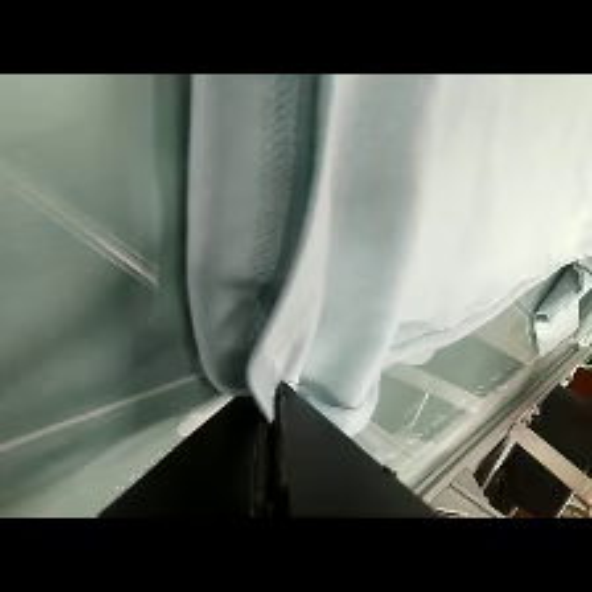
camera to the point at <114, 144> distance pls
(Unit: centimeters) About 9.6 centimeters.
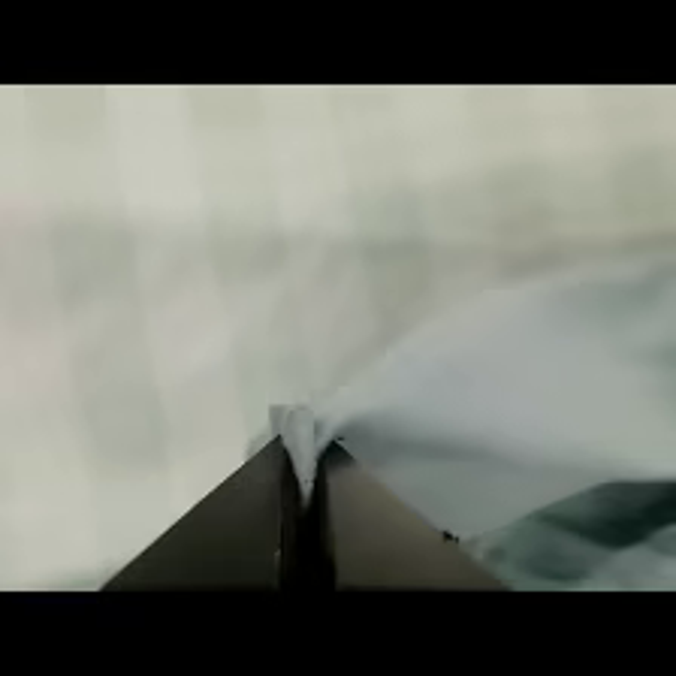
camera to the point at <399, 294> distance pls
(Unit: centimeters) About 38.6 centimeters.
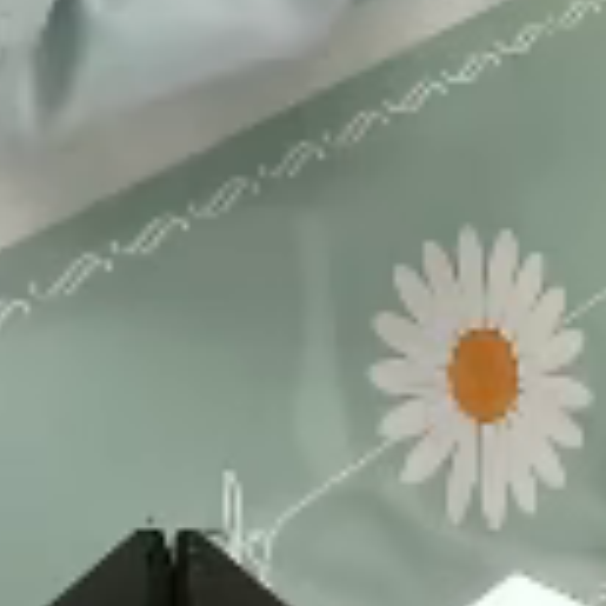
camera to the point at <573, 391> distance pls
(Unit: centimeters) About 59.6 centimeters.
